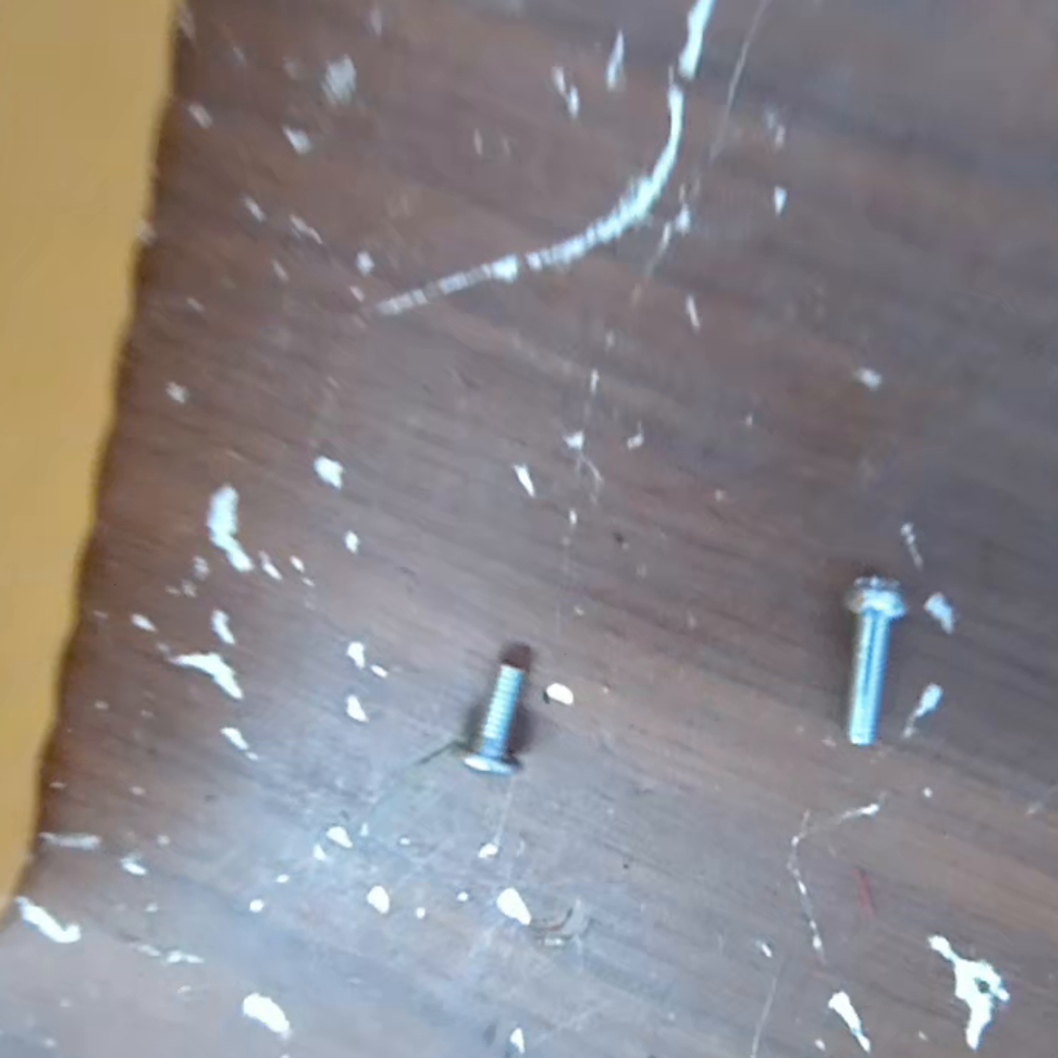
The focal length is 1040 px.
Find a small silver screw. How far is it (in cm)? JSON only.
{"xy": [879, 601], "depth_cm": 15.7}
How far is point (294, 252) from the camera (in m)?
0.16
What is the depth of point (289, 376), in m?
0.16
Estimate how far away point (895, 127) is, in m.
0.15
